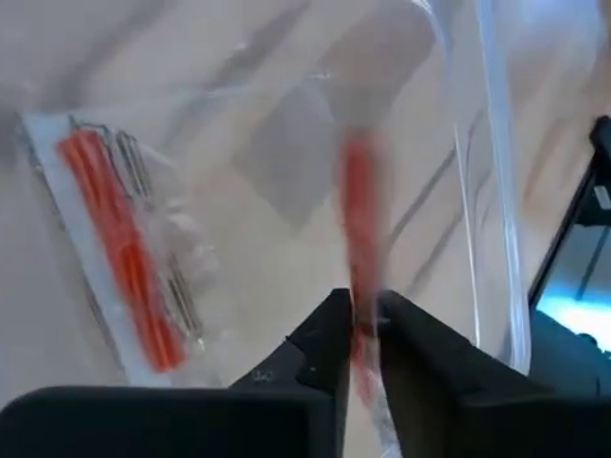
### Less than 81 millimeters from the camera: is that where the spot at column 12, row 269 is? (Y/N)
N.

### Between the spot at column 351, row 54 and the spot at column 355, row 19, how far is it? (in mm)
~19 millimeters.

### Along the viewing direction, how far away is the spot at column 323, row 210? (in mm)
~226 millimeters.

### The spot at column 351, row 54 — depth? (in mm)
~229 millimeters.

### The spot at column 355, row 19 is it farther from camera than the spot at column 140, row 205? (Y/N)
Y.

